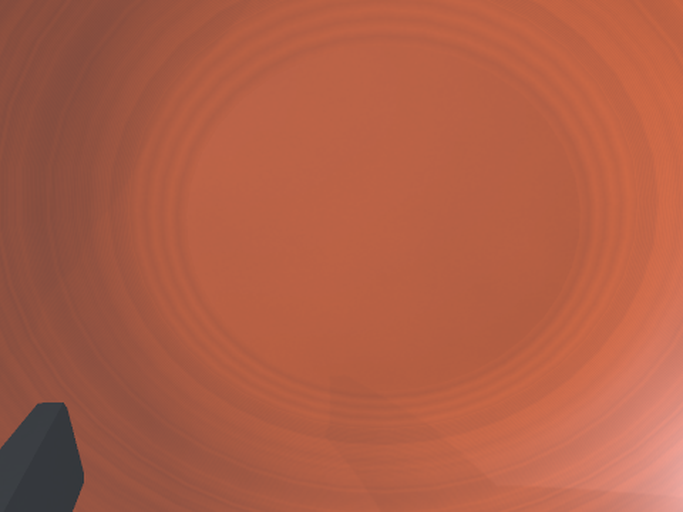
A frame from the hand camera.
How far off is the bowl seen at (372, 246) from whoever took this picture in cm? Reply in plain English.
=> The bowl seen at (372, 246) lies at roughly 15.1 centimeters from the camera.
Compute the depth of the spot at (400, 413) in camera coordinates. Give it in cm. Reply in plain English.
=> The spot at (400, 413) lies at roughly 17.4 centimeters from the camera.
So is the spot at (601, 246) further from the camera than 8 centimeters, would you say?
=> Yes.
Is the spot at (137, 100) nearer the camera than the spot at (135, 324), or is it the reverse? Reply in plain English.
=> Between the spot at (137, 100) and the spot at (135, 324), the one more in the foreground is the spot at (137, 100).
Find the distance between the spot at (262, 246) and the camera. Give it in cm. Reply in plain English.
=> The scene depth at the spot at (262, 246) is 15.2 centimeters.
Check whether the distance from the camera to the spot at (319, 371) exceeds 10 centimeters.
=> Yes.
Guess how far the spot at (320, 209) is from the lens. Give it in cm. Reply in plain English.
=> Along the camera's viewing axis, the spot at (320, 209) is 14.8 centimeters out.
